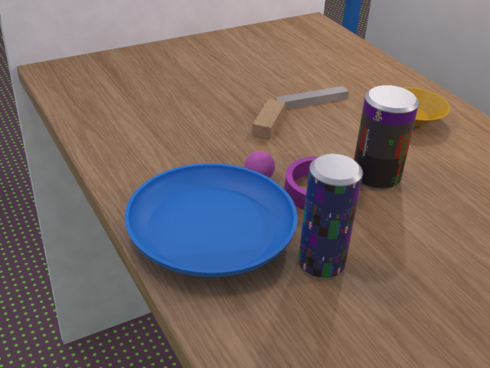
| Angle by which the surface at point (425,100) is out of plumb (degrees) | 46° |
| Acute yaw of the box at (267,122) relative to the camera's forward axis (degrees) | 16° |
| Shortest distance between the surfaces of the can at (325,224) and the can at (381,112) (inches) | 5.4 inches |
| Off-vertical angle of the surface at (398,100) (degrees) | 90° |
